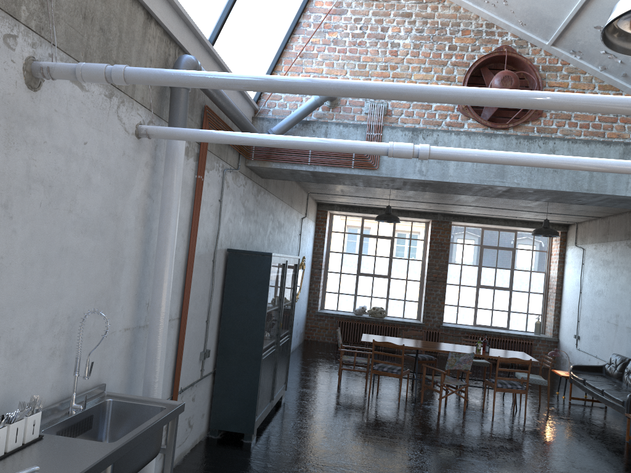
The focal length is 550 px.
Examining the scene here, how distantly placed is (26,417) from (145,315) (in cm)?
178

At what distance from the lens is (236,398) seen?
21.6ft

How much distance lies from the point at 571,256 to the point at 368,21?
972 cm

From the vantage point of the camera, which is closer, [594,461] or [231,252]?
[231,252]

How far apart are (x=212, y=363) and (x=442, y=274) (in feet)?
31.7

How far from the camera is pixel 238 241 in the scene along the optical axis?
7322 millimetres

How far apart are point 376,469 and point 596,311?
843 centimetres

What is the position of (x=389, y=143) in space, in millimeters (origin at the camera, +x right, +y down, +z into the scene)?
(528, -660, 3888)

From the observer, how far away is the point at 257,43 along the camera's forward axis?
6600mm

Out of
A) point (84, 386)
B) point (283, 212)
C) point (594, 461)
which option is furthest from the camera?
point (283, 212)

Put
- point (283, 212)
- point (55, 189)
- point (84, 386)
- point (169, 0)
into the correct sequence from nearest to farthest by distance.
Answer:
point (55, 189) < point (84, 386) < point (169, 0) < point (283, 212)

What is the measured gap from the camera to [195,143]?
5366 millimetres

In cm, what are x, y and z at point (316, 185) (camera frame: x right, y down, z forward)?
(2, -112, 1202)

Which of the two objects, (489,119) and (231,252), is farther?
(489,119)

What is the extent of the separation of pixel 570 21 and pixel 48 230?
19.3ft

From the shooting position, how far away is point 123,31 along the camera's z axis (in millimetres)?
3783

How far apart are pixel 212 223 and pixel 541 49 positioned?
15.5 ft

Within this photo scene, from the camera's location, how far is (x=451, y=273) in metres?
15.8

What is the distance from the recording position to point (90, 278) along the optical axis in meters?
3.65

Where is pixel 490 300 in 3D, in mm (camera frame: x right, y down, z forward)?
(5003, 1826, 15650)

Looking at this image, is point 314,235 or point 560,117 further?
point 314,235

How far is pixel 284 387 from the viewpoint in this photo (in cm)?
875

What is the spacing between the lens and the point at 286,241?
1107 centimetres
